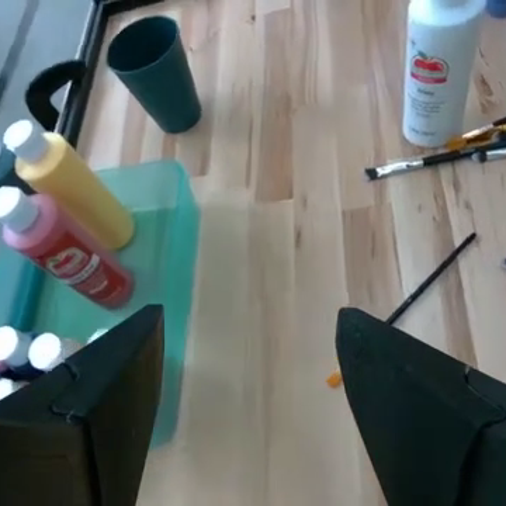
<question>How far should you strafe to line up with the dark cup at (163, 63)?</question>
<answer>5.9 centimetres left</answer>
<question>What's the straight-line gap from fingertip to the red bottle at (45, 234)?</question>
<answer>26.2 centimetres</answer>
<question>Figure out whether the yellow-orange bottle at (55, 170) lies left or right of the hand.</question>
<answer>left</answer>
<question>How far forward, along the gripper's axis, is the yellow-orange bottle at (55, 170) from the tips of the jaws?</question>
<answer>27.4 centimetres</answer>
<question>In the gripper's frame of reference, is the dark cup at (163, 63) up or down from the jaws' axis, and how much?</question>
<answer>8.1 centimetres up</answer>
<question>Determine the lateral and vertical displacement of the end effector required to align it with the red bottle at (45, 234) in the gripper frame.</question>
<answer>13.3 centimetres left and 4.2 centimetres down</answer>
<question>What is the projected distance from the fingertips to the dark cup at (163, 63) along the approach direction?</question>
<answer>38.5 centimetres</answer>
